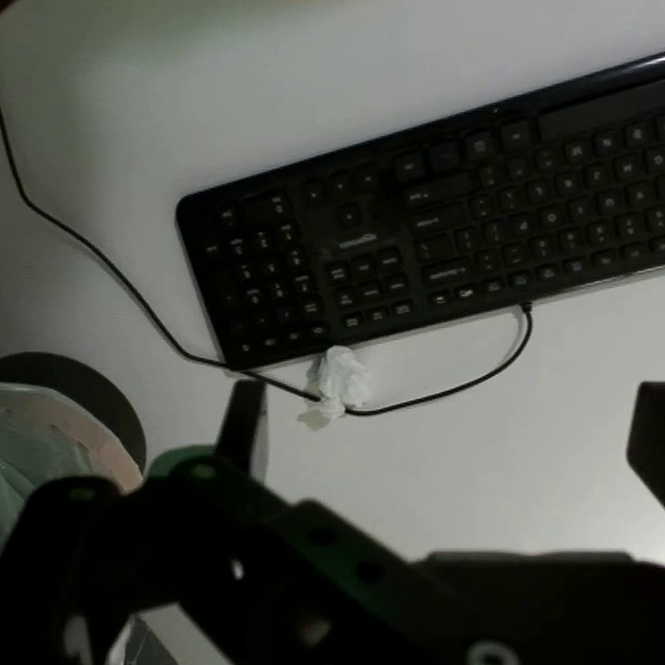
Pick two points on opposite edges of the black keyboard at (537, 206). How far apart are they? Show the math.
Actual size: about 13.4 cm
Opposite edges: (510, 98), (559, 292)
Size in the image = sqrt((559 - 510)^2 + (292 - 98)^2) = 200 px
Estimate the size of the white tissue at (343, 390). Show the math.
Actual size: about 5.0 cm
Opposite edges: (342, 415), (347, 348)
Size in the image = sqrt((347 - 342)^2 + (415 - 348)^2) = 67 px
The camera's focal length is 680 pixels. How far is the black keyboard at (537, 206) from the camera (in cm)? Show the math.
Depth = focal length * actual size / size in the image = 680 * 13.4 / 200 = 45.6 cm
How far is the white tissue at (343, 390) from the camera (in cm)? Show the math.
Depth = focal length * actual size / size in the image = 680 * 5.0 / 67 = 50.7 cm
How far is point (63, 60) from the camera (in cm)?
46.3
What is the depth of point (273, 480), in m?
0.583
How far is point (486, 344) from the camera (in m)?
0.516
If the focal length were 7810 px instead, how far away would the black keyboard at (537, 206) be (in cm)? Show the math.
Depth = focal length * actual size / size in the image = 7810 * 13.4 / 200 = 523.3 cm
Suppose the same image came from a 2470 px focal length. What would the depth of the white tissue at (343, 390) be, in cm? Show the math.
Depth = focal length * actual size / size in the image = 2470 * 5.0 / 67 = 184.3 cm
